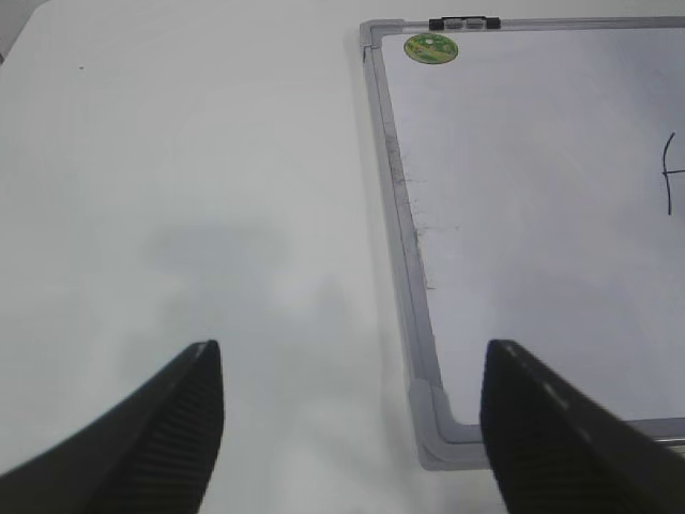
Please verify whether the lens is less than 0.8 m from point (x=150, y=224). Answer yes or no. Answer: yes
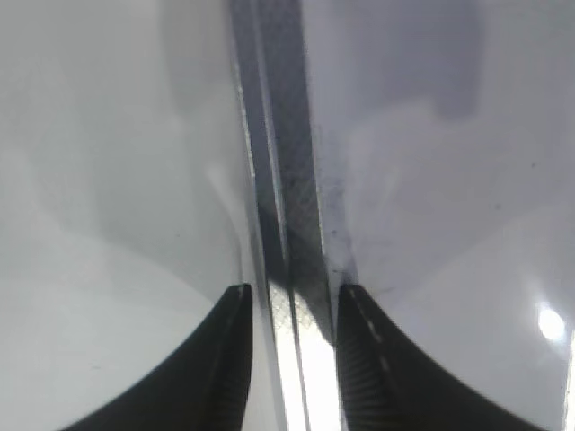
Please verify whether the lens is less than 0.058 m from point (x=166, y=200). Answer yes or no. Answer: no
